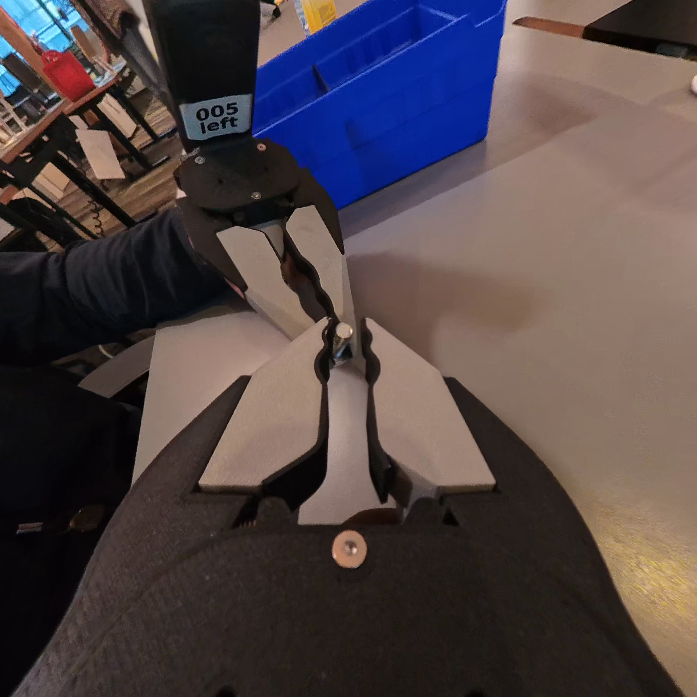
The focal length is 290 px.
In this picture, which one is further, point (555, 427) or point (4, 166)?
point (4, 166)

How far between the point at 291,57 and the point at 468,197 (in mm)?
299

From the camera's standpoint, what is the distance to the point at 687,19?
0.944 feet

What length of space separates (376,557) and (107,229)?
12.750 feet

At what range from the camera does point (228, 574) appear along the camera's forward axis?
47mm

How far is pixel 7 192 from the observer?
4.641 feet

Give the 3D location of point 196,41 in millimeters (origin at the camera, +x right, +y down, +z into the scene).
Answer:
(-65, -132, 126)

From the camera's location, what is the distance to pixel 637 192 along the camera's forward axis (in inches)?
8.34

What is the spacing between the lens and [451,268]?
0.24m

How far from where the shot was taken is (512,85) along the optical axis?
13.28 inches

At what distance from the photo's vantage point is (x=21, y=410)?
285mm

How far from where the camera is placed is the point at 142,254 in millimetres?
289

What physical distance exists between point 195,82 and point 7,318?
1.085 ft

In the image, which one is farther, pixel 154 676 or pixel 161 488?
pixel 161 488

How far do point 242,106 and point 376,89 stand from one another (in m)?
0.14

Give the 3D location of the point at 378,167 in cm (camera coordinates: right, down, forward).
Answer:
(3.1, -18.6, 30.0)

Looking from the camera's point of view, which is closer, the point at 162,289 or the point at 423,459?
the point at 423,459

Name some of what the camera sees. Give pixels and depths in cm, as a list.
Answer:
- blue plastic bin (396, 113): 26.2 cm
- bolt (343, 334): 15.1 cm
